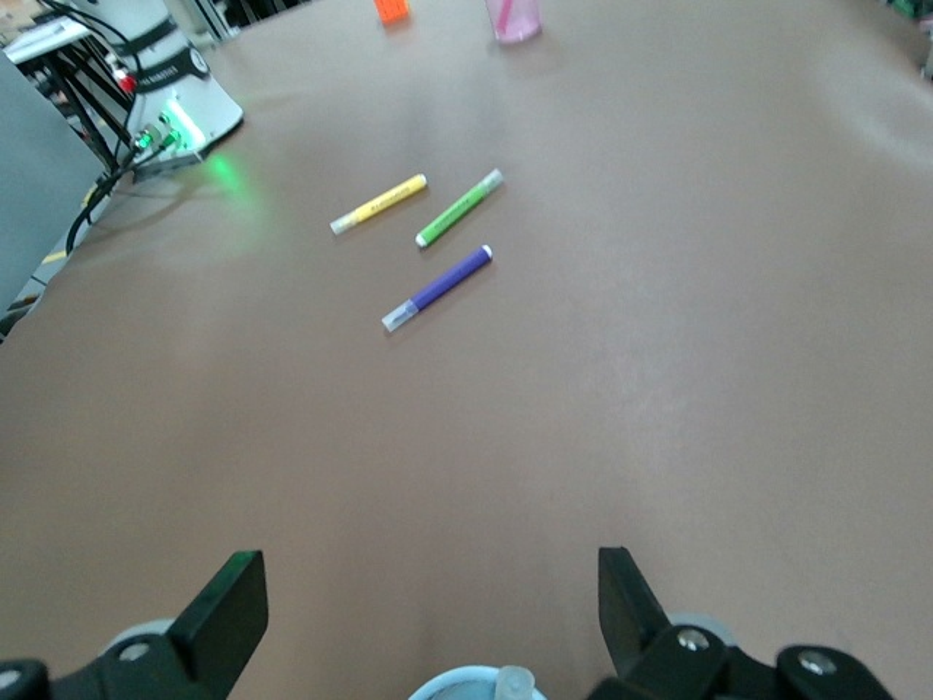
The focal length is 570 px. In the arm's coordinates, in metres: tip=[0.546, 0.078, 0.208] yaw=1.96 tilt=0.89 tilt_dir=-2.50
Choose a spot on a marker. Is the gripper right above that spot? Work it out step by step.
Marker: at (481, 255)
Going straight down, the gripper lands at: (563, 698)
Error right in the image ≈ -0.033 m
Error up in the image ≈ 0.390 m
Image right, in the arm's axes = (cos(yaw), sin(yaw)) = (cos(1.96), sin(1.96)) = (-0.379, 0.925)
Image up, in the arm's axes = (-sin(yaw), cos(yaw)) = (-0.925, -0.379)
Move = error right × image right + error up × image up = -0.033 × (-0.379, 0.925) + 0.390 × (-0.925, -0.379) = (-0.348, -0.178) m
New position = tip + move = (0.546, 0.078) + (-0.348, -0.178) = (0.198, -0.100) m
Length of the move = √((-0.348)² + (-0.178)²) = 0.391 m
Lined up (within 0.02 m)? 0.391 ≥ 0.02, so no
